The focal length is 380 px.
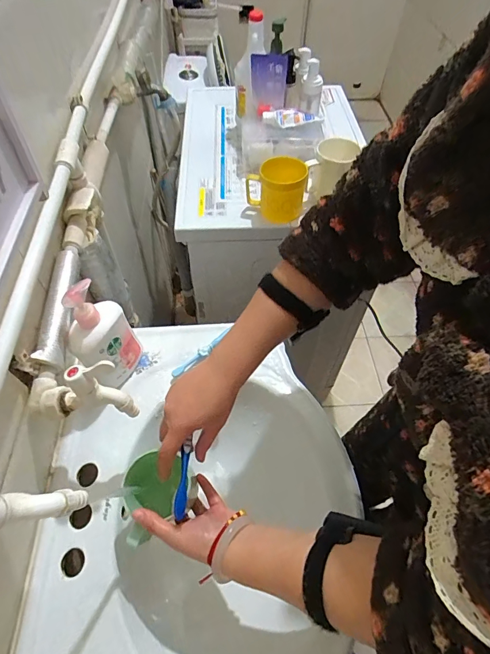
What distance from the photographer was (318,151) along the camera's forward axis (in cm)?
70.9

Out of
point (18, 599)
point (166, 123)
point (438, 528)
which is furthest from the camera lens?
point (166, 123)

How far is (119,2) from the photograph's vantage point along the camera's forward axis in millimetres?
1011

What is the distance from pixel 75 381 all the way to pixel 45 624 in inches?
11.47

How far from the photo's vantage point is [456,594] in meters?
0.201

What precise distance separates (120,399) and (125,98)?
0.755 metres

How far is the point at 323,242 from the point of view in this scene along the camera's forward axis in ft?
1.314

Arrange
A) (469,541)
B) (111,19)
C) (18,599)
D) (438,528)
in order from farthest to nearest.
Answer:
(111,19) > (18,599) > (438,528) > (469,541)

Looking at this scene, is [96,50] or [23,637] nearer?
[23,637]

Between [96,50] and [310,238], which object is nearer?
[310,238]

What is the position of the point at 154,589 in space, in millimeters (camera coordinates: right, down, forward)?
(-129, 374, 543)

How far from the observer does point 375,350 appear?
1586 mm

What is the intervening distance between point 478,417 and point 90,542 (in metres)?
0.503

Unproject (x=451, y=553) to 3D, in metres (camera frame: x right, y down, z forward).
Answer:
(0.111, 0.122, 0.205)

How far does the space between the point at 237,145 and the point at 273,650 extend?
0.942 meters

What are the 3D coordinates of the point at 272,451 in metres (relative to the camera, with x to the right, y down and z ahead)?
(0.047, 0.210, 0.646)

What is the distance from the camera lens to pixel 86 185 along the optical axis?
2.100ft

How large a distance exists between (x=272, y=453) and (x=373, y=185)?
464 millimetres

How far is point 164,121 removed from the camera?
1402mm

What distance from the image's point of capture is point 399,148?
295 mm

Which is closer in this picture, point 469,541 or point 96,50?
point 469,541

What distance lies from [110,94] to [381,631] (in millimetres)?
1041

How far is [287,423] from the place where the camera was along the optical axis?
628 mm
